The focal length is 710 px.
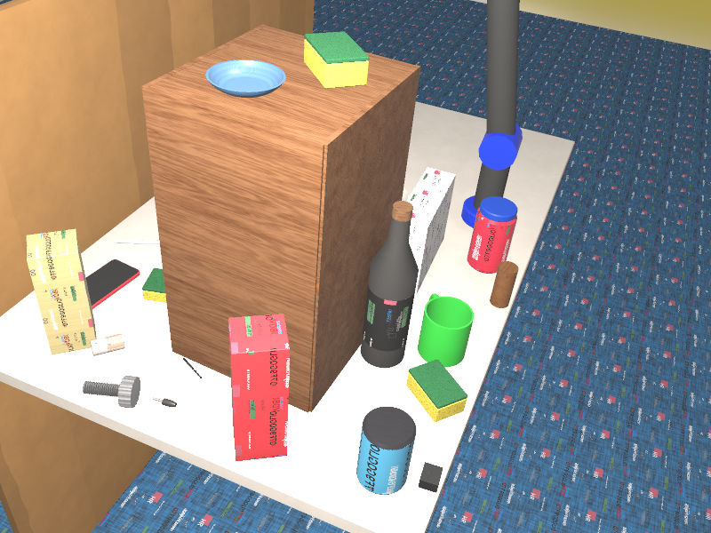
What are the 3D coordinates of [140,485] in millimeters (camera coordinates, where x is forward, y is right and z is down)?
(1845, -560, 571)

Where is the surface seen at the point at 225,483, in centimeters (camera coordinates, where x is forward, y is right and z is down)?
(186.9, -34.4, 57.4)

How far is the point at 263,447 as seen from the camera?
1015mm

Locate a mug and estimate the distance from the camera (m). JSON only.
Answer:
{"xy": [444, 338], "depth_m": 1.166}

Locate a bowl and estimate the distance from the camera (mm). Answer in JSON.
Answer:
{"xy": [245, 77], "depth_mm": 936}

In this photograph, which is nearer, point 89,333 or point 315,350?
point 315,350

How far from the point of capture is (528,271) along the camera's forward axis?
2.704 metres

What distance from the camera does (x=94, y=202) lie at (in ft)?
4.470

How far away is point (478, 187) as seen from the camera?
4.972ft

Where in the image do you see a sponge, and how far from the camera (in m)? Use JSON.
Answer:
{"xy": [436, 390], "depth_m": 1.111}

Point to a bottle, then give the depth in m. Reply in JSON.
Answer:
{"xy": [390, 294], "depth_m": 1.093}

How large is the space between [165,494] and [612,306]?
1673 millimetres

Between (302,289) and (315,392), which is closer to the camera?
(302,289)

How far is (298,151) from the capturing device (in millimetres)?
837

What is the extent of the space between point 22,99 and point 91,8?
0.208 m

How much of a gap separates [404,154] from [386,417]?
403mm

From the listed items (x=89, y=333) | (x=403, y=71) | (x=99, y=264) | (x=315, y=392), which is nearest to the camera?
(x=403, y=71)

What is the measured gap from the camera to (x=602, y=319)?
2.515 metres

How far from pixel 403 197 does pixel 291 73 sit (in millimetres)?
661

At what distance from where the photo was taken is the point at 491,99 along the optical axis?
4.548 feet

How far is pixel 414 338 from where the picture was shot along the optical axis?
125.7cm
